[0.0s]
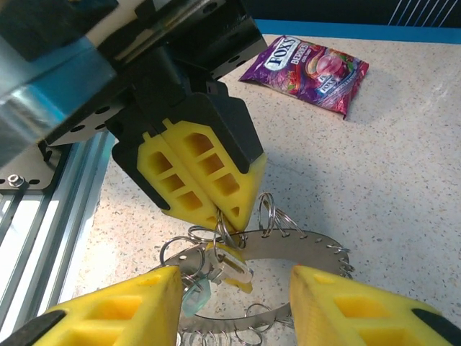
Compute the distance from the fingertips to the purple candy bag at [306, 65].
15.2 inches
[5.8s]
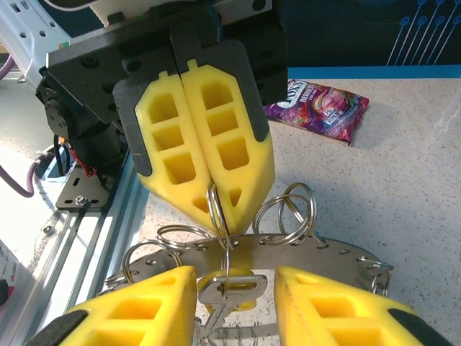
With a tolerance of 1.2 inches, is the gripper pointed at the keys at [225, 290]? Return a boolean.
True
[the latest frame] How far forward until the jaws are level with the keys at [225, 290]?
0.3 inches
